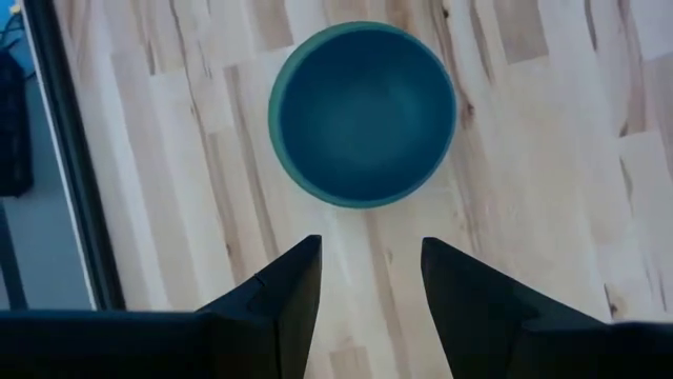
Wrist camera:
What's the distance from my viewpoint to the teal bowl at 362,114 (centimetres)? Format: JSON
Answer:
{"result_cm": 33.7}
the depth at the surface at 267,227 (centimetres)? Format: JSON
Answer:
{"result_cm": 39.5}
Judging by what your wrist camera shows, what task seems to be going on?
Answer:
You seem to be positioning your open gripper near a bowl, perhaps to pick it up.
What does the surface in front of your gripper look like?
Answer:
It is a light wooden surface made of strips with darker grain streaks.
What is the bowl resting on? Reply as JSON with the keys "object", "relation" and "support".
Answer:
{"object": "bowl", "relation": "on", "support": "wooden surface"}
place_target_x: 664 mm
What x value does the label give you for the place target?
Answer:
664 mm
